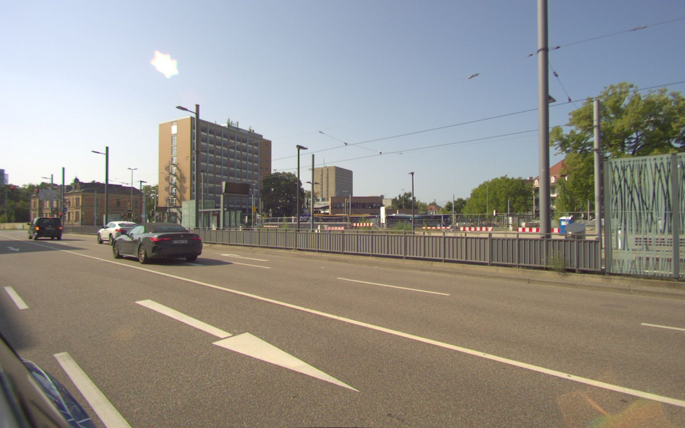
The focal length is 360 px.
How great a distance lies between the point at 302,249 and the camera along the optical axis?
1550 cm

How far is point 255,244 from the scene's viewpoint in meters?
18.0

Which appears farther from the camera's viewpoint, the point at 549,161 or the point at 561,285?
the point at 549,161

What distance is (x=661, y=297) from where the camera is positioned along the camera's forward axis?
23.6 ft

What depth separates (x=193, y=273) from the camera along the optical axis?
33.0 ft

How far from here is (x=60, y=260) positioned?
46.3 ft

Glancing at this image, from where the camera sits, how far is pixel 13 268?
11712 millimetres

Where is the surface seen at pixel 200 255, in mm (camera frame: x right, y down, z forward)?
(-4474, 1371, 11662)

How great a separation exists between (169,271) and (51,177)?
205ft

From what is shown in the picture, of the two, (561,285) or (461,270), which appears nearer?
(561,285)

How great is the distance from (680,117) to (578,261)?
5546 cm

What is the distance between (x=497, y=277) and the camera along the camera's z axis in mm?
9447

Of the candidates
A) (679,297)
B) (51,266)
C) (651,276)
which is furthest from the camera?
(51,266)

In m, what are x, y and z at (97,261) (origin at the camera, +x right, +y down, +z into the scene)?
(-9.15, 1.80, 13.57)

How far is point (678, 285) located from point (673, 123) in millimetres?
53318

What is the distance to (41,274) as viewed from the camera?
33.1 ft

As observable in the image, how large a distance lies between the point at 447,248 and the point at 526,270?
2293 mm

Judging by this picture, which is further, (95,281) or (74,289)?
(95,281)

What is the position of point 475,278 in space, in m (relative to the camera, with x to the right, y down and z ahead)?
(3.82, 1.75, 9.82)

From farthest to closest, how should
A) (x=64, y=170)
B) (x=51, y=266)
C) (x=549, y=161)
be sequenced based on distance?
(x=64, y=170), (x=51, y=266), (x=549, y=161)

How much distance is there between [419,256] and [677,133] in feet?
179

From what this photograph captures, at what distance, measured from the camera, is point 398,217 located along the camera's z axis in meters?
70.9

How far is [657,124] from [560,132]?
469 inches
